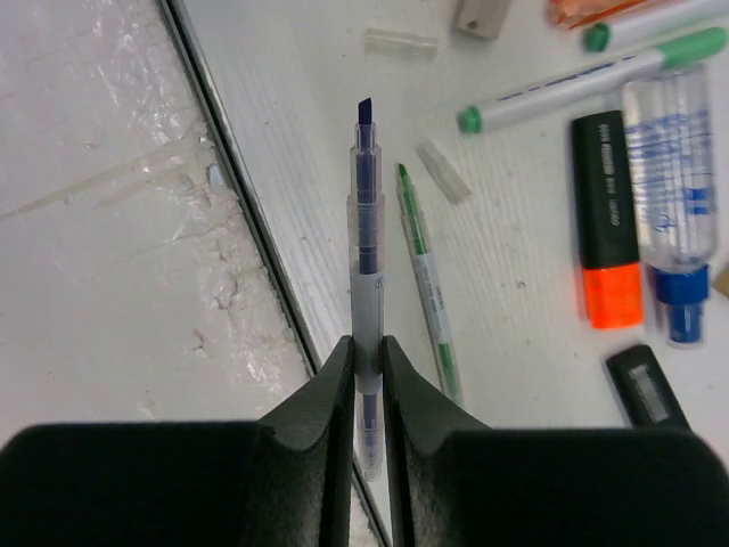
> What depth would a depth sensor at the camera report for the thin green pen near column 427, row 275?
22.5 cm
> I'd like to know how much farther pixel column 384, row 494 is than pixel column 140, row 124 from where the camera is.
4.8 cm
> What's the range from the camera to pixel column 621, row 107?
20.9 cm
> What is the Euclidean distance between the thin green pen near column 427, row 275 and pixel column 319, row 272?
5.5 cm
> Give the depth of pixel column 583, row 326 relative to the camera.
23.8 cm
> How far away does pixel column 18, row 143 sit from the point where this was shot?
21.3 cm
